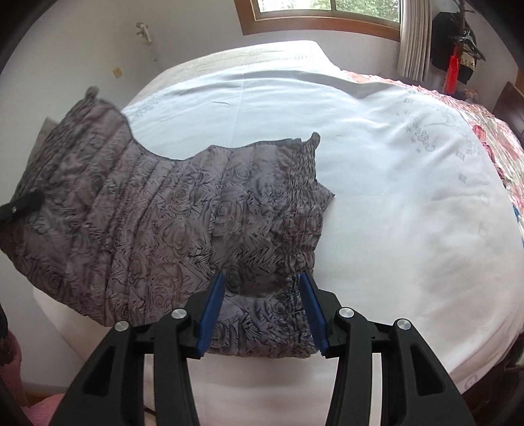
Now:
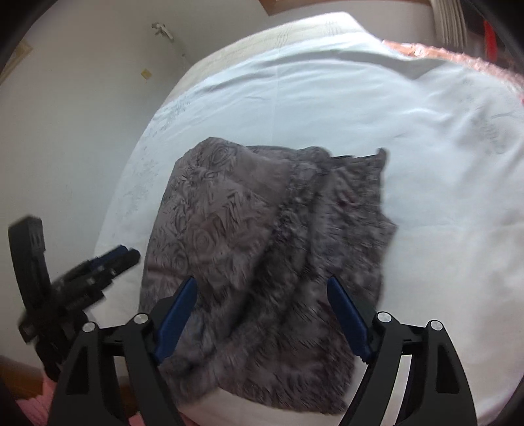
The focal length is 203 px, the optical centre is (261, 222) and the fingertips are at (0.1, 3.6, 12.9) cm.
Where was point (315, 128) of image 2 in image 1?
[270, 127]
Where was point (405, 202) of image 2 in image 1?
[343, 179]
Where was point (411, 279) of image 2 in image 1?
[349, 232]
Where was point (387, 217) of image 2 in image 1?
[325, 186]
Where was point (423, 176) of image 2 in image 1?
[358, 163]
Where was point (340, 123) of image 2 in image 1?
[292, 125]
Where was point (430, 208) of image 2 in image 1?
[365, 184]
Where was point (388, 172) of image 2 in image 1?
[327, 157]
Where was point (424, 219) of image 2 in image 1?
[360, 190]
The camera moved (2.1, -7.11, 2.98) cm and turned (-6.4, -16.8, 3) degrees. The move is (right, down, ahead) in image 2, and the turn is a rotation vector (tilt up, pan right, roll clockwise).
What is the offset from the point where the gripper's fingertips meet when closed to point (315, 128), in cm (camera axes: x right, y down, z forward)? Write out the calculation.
Match in image 1: (270, 127)
Lens distortion: large, but it mostly cancels out here
Corrected for the turn = (270, 127) rotated by (6.4, 16.8, -3) degrees = (329, 89)
Parallax in y = 89 - 128 = -39 px
Pixels from centre = 89 - 222 = -133 px
Depth = (focal length * move down - pixels from centre * move ahead) / parallax = (203 * (-7.11) - (-133) * 2.98) / (-39) = (-1443.33 - (-396.34)) / (-39) = -1046.99 / (-39) = 26.8 cm
Right of the camera ~ 8.0 cm
Down from the camera ~ -13.9 cm
From the fingertips = (right, down, depth) - fingertips = (8.0, -13.9, 26.8) - (0.1, 3.6, 12.9) = (7.9, -17.5, 13.9) cm
Between the fingers? no
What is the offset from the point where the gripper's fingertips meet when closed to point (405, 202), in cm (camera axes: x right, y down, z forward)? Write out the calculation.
Match in image 1: (343, 179)
Lens distortion: large, but it mostly cancels out here
Corrected for the turn = (343, 179) rotated by (6.4, 16.8, -3) degrees = (425, 137)
Parallax in y = 137 - 202 = -65 px
Pixels from centre = 137 - 222 = -85 px
Depth = (focal length * move down - pixels from centre * move ahead) / parallax = (203 * (-7.11) - (-85) * 2.98) / (-65) = (-1443.33 - (-253.3)) / (-65) = -1190.03 / (-65) = 18.3 cm
Right of the camera ~ 16.1 cm
Down from the camera ~ -2.2 cm
From the fingertips = (right, down, depth) - fingertips = (16.1, -2.2, 18.3) - (0.1, 3.6, 12.9) = (16.0, -5.8, 5.4) cm
Between the fingers? no
